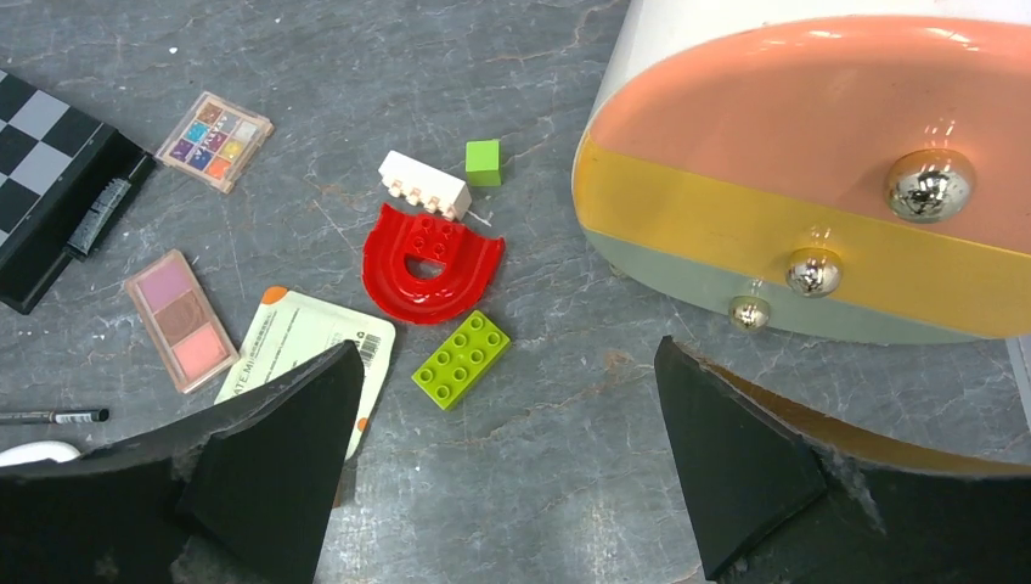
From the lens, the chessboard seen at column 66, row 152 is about 40.1 cm away.
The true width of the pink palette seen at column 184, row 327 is 4.8 cm.
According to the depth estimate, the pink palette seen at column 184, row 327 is 38.2 cm from the camera.
